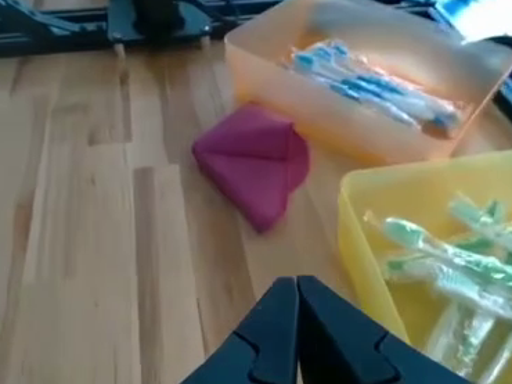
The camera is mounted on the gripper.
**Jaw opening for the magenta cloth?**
9.1 cm.

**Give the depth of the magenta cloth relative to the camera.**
42.4 cm.

